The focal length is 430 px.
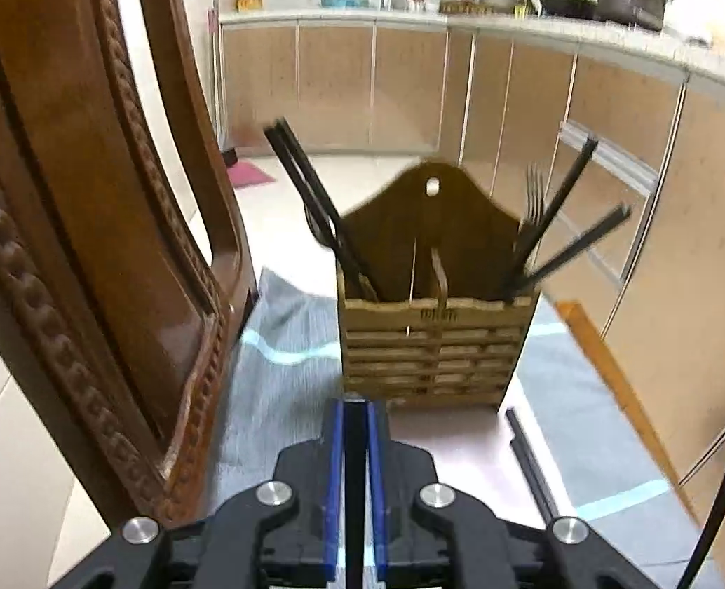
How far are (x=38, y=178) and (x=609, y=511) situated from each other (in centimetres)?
41.0

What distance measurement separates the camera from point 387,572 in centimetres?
6.4

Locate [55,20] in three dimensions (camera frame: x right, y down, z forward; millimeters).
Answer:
(-147, -133, 135)

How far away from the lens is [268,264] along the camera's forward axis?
132.6cm

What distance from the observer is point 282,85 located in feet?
6.42

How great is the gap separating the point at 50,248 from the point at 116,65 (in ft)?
0.41

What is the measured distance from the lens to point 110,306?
0.18m

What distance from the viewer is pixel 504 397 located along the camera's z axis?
0.35 meters

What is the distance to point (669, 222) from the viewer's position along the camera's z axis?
64.8 cm

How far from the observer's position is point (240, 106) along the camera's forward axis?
79.01 inches

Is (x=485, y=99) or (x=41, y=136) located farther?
(x=485, y=99)

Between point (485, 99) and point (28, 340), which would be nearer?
point (28, 340)

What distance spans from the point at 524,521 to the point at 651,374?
635 mm

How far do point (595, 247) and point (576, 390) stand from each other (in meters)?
0.66

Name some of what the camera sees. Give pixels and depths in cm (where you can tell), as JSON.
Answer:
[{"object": "fork", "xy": [533, 190]}, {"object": "slatted wooden utensil holder", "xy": [434, 341], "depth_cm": 30.2}, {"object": "grey cloth", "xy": [276, 348], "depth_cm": 41.9}]

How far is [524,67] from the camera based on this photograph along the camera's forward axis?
1152mm

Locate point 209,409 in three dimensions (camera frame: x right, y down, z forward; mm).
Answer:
(-105, 79, 274)

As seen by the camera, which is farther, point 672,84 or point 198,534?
point 672,84
